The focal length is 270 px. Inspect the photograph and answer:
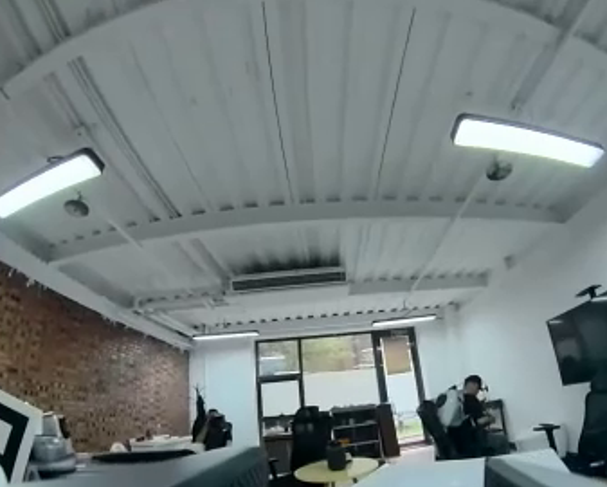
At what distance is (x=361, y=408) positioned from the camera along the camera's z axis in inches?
145.87

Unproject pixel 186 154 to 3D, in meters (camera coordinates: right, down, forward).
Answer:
(-0.880, -0.678, 2.089)

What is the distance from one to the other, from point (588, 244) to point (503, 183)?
1.154 metres

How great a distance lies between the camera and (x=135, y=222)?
2715mm

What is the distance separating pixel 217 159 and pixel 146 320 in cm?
330.5

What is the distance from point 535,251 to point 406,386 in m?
2.952

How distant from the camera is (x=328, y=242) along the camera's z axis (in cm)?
314.0

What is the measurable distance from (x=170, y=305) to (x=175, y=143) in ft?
8.649

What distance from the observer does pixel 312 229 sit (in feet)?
9.662

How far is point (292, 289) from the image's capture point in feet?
10.772

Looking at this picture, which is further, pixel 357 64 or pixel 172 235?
pixel 172 235

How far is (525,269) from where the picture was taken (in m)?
2.858

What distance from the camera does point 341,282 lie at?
3215 mm

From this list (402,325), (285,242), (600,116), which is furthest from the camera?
(402,325)

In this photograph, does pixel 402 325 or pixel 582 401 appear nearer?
pixel 582 401

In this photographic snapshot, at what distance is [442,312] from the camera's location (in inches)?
173.44

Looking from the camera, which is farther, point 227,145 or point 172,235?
point 172,235

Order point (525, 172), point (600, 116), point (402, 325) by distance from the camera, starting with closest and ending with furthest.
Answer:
point (600, 116) < point (525, 172) < point (402, 325)

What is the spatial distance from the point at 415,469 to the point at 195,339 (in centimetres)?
512.6

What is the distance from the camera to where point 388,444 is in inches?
130.17

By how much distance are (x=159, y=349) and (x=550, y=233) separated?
6179mm

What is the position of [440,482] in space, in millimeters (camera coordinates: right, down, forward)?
(266, 496, 375)

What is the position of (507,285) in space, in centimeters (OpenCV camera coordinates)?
(294.9, 49.6, 322.7)
